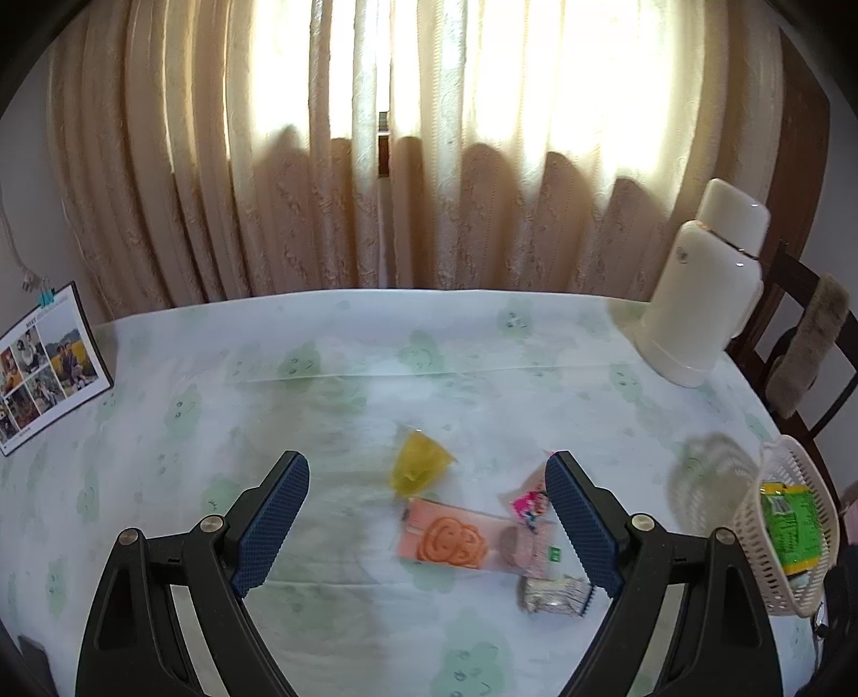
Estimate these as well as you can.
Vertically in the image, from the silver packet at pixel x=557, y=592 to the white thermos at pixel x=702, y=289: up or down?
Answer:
Up
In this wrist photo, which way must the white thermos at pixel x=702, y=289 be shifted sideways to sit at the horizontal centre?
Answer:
Left
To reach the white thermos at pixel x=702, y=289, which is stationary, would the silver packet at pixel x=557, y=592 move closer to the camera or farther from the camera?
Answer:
Farther
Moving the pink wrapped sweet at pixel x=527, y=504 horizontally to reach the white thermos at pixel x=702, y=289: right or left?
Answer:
Right
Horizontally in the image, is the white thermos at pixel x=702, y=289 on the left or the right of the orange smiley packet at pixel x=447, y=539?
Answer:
Right
